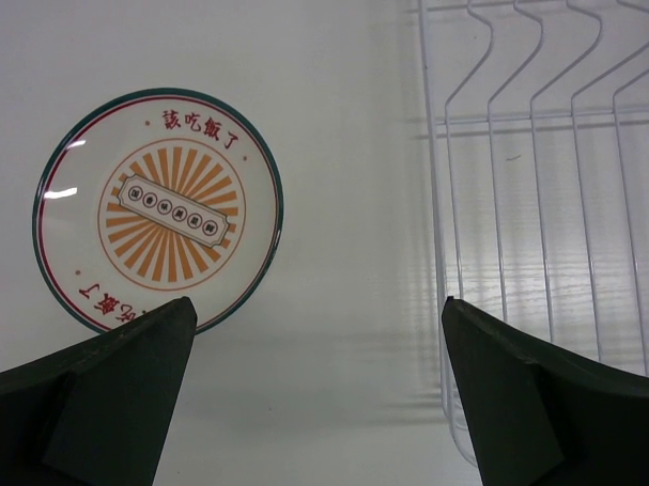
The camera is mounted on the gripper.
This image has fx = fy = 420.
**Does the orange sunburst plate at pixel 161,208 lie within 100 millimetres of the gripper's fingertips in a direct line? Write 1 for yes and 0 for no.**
0

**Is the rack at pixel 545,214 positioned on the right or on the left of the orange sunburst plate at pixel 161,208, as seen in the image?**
Right

